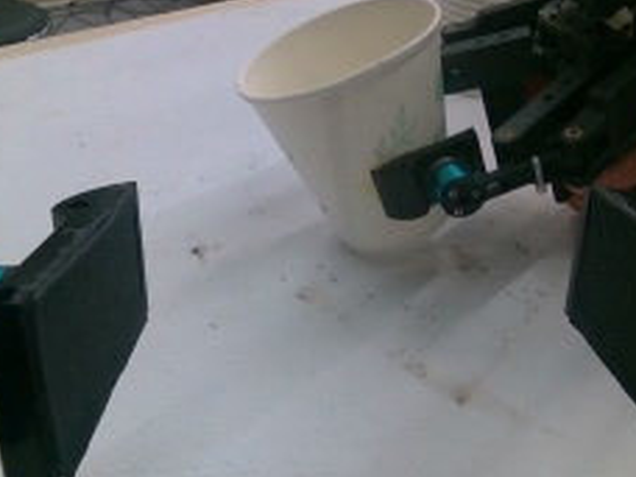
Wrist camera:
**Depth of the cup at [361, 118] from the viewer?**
roughly 0.211 m

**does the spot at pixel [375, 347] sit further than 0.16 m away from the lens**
yes

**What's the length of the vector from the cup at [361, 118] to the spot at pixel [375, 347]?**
roughly 0.082 m

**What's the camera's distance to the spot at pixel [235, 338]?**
roughly 0.218 m

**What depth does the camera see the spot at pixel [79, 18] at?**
roughly 2.337 m

